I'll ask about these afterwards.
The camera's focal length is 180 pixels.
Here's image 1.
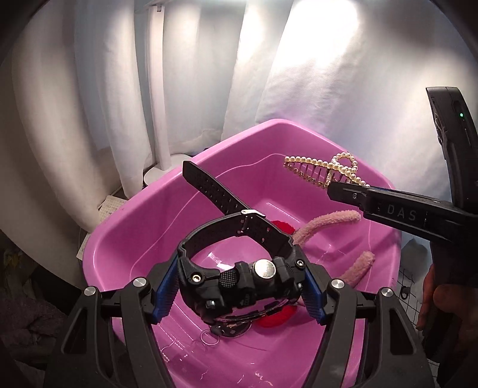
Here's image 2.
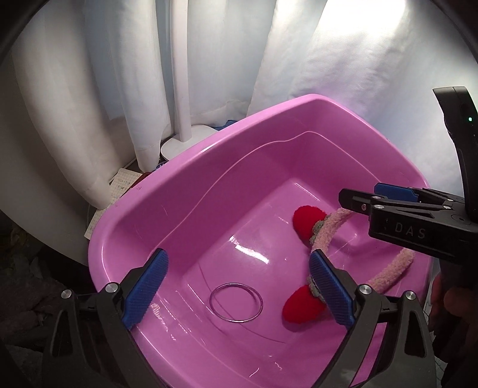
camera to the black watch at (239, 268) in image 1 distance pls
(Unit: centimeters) I'd say 6.8 centimeters.
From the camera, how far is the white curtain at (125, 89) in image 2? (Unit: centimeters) It's 19.4 centimeters away.
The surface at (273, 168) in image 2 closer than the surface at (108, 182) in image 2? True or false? true
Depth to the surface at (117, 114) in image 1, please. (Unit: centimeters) Roughly 22.8 centimeters.
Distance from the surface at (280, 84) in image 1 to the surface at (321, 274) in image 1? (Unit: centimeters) Just about 28.2 centimeters.
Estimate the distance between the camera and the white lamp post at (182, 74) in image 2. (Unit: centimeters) Approximately 25.8 centimeters.
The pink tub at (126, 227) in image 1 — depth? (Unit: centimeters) Around 14.6 centimeters.
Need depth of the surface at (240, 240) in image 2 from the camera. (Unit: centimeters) The camera is 29.7 centimeters from the surface at (240, 240) in image 2.
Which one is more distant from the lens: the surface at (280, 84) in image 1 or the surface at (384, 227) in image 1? The surface at (280, 84) in image 1 is deeper.
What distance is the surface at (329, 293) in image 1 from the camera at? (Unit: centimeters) About 6.8 centimeters.
